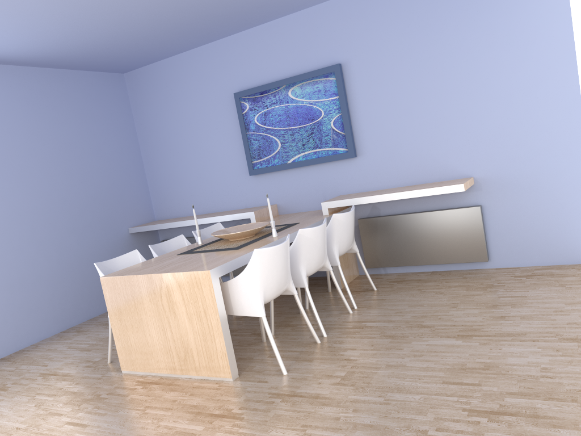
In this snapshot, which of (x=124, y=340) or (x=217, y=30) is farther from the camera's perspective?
(x=217, y=30)

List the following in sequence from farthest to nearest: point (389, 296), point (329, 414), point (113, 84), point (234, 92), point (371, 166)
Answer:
point (113, 84)
point (234, 92)
point (371, 166)
point (389, 296)
point (329, 414)

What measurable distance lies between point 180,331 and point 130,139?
11.8 feet

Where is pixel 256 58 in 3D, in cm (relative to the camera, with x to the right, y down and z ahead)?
(-36, -167, 528)

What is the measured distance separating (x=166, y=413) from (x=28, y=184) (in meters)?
3.17

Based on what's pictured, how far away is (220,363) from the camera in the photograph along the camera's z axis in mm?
3159

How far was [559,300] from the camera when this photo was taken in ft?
11.4

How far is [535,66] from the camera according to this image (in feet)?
13.3

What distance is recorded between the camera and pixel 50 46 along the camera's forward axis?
4609 millimetres

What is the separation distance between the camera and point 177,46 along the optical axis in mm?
5422

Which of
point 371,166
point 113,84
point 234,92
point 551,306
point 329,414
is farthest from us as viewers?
point 113,84

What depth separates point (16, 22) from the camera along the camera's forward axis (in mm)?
3858

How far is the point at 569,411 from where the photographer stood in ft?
7.14

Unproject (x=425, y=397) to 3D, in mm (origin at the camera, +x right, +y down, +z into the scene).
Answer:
(677, 898, 2516)

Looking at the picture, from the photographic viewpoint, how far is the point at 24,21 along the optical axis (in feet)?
12.7

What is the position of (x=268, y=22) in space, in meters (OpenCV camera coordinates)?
(-0.22, -1.99, 5.13)

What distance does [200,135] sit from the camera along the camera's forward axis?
19.1 ft

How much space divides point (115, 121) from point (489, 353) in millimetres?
4902

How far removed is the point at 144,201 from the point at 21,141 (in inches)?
65.2

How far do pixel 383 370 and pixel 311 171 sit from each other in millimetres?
2701

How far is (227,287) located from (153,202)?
3476 millimetres

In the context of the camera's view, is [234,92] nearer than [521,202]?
No

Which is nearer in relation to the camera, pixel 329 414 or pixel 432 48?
pixel 329 414
